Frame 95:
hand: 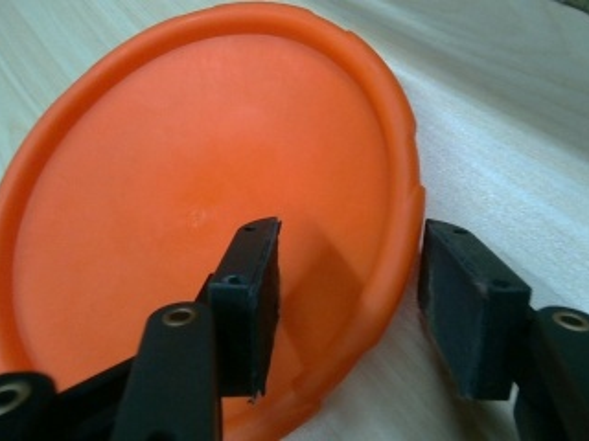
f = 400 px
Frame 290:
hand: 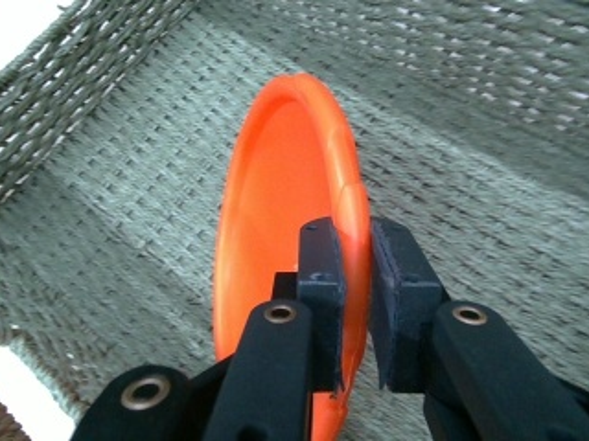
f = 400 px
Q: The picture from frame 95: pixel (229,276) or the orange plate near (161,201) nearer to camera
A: pixel (229,276)
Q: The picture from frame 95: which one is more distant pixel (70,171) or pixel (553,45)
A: pixel (70,171)
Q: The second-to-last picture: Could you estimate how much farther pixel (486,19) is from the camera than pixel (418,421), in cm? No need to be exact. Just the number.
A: 4
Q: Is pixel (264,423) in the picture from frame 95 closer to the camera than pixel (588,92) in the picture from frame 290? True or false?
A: true
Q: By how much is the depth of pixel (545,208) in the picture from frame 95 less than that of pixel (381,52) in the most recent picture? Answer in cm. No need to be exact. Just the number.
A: 15
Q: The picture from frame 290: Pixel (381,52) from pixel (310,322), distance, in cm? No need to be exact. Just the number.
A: 24
